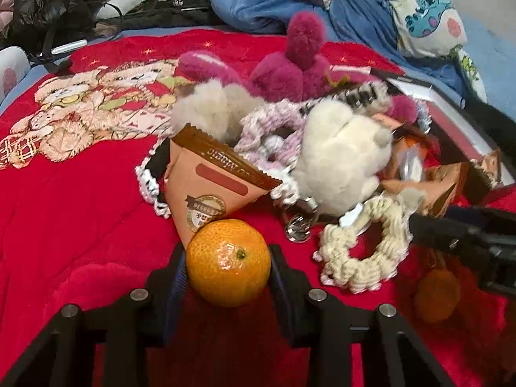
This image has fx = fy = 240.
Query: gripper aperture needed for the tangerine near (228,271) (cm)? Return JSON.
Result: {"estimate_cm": 3.6}
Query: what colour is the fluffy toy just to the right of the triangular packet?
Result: it's a creamy white.
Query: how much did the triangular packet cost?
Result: can't tell from the photo
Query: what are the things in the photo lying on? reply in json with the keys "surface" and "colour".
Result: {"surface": "blanket", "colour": "red"}
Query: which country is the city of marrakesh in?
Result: marrakesh is in morocco.
